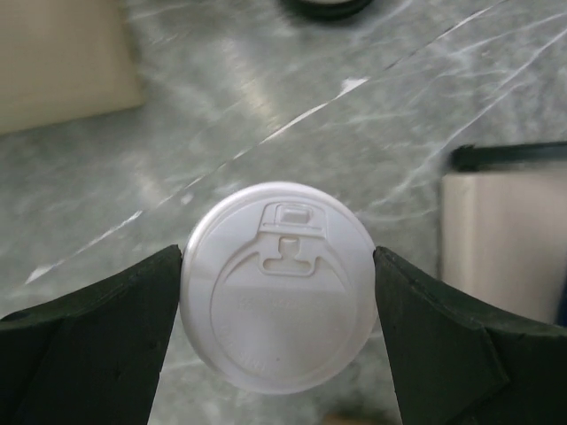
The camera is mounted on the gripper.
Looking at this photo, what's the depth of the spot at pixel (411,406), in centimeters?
10.1 cm
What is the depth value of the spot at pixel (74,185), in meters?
0.281 m
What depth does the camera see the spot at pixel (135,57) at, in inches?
10.7 in
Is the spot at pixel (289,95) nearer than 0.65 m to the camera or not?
yes
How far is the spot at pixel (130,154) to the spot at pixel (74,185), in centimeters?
5.3 cm
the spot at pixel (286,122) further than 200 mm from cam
yes
